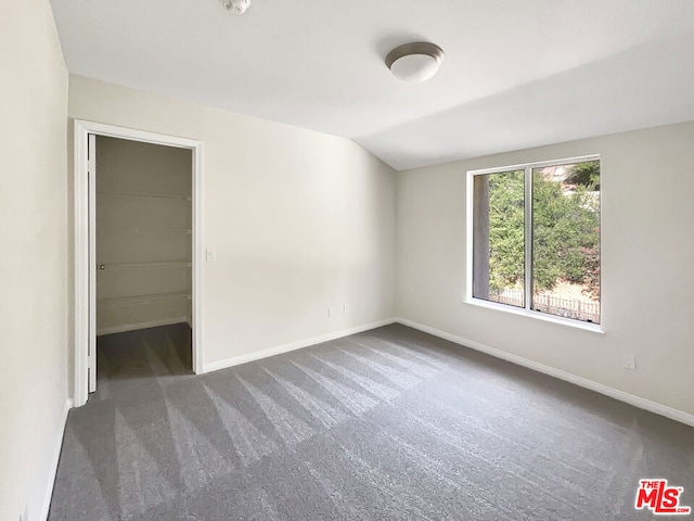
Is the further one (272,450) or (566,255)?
(566,255)

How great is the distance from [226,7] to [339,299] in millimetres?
3139

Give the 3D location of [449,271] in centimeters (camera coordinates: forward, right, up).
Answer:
(417, 129, -14)

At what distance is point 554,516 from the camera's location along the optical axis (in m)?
1.62

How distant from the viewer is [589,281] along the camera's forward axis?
10.1 feet

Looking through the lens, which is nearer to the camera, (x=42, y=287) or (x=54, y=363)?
(x=42, y=287)

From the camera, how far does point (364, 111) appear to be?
3.13 m

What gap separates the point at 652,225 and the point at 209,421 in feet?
12.0

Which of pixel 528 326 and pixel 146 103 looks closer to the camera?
pixel 146 103

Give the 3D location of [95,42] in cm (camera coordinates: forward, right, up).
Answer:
(205, -156, 135)

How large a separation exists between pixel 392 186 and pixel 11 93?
4079 mm

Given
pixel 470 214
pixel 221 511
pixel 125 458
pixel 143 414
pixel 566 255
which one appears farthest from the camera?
pixel 470 214

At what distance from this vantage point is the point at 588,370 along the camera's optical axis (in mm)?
2959

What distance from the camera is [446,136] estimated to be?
11.4 ft

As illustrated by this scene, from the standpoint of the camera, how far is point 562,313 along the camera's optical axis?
3260 millimetres

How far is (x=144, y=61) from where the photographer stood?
226cm

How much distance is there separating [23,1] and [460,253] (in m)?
3.92

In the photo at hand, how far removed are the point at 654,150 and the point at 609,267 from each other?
0.96 meters

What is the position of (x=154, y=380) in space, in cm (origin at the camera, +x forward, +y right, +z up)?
(300, -174, -108)

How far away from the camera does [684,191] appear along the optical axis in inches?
95.7

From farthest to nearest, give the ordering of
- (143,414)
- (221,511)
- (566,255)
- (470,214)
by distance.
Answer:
(470,214) > (566,255) > (143,414) > (221,511)

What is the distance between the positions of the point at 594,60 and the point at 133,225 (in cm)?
508

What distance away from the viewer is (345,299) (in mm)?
4277
